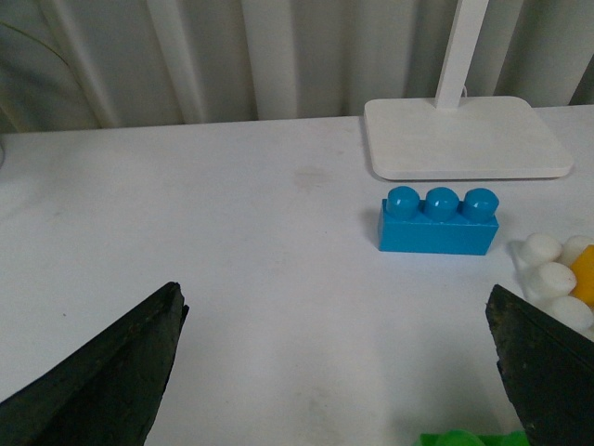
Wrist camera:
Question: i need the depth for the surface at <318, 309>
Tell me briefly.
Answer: 31.1 centimetres, roughly.

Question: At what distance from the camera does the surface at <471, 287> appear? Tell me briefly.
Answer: Approximately 31.5 centimetres.

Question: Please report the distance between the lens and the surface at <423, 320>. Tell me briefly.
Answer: That's 29.5 centimetres.

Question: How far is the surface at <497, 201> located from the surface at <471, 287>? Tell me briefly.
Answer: About 7.6 centimetres apart.

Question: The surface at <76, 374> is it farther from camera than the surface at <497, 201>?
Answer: no

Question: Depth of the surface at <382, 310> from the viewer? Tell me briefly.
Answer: Somewhere near 30.5 centimetres.

